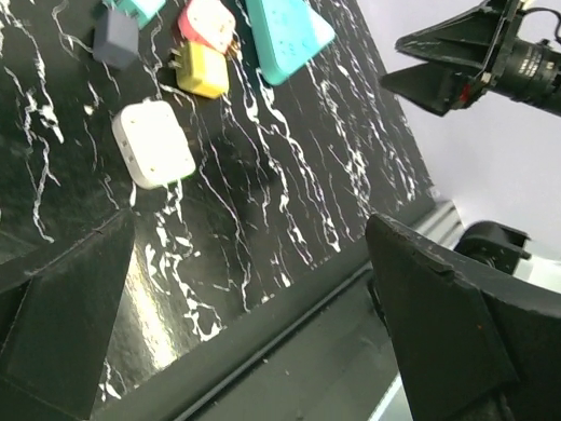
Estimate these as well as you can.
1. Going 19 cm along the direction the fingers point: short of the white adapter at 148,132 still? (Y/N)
N
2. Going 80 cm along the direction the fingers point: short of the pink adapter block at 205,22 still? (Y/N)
N
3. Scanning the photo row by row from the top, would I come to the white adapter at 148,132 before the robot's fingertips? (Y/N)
Y
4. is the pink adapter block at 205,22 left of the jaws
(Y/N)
Y
